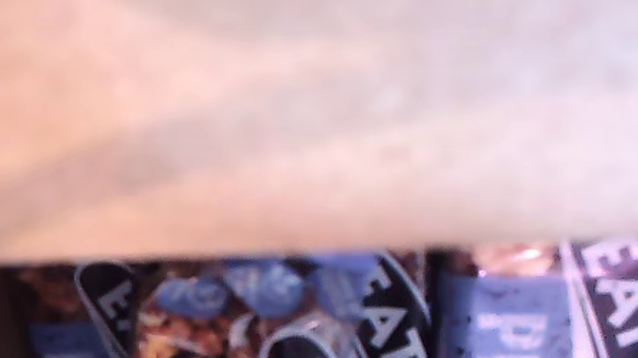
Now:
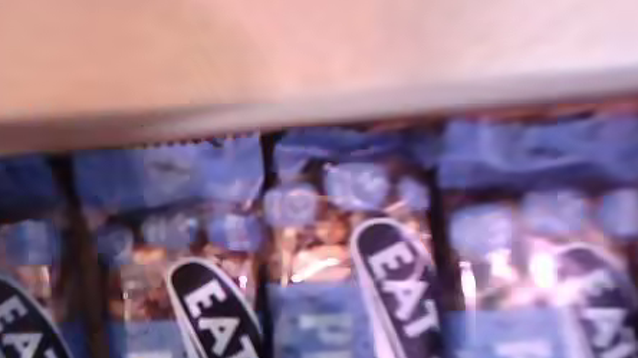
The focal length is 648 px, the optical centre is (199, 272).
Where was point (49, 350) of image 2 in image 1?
hidden
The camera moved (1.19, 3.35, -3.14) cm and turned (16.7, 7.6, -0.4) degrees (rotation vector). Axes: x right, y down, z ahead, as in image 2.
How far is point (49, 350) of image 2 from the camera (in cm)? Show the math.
In image 1: hidden, so can't triangulate
Estimated depth ≈ 15.6 cm
